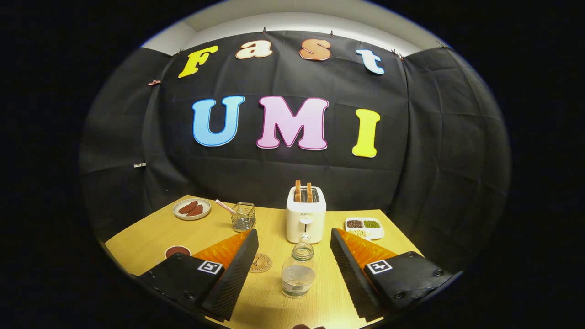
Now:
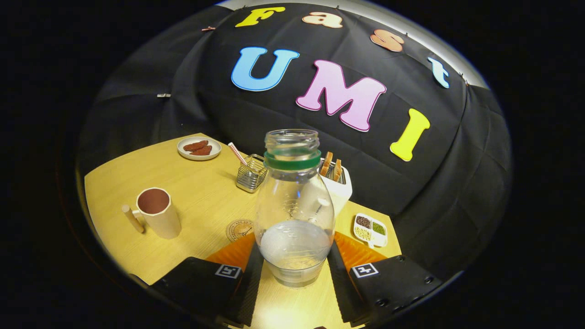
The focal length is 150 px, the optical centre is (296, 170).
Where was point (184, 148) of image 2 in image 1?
[180, 211]
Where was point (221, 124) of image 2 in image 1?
[201, 182]
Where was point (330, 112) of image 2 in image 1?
[288, 144]
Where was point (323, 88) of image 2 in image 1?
[275, 124]
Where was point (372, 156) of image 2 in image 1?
[340, 166]
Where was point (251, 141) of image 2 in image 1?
[232, 191]
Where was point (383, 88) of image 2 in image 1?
[325, 103]
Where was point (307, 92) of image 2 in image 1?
[263, 133]
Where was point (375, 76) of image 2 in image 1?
[315, 94]
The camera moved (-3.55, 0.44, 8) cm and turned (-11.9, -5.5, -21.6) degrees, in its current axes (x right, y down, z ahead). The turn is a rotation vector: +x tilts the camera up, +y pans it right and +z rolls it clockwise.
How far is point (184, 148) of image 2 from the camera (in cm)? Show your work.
Same point in image 1: (180, 211)
Lens distortion: too large to triangulate
Depth by eye ≈ 51.6 cm
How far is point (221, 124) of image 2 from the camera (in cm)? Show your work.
Same point in image 1: (201, 182)
Lens distortion: too large to triangulate
Depth by eye ≈ 68.8 cm
